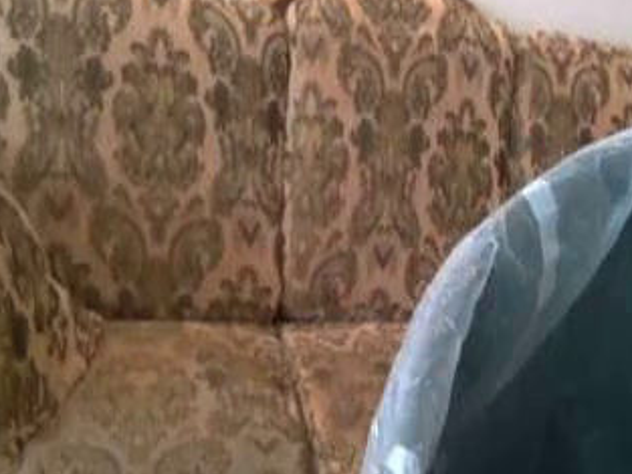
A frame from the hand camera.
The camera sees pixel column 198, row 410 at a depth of 1.0m.
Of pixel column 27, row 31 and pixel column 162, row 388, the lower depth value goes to pixel column 162, row 388.
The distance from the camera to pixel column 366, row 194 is 1.4m.
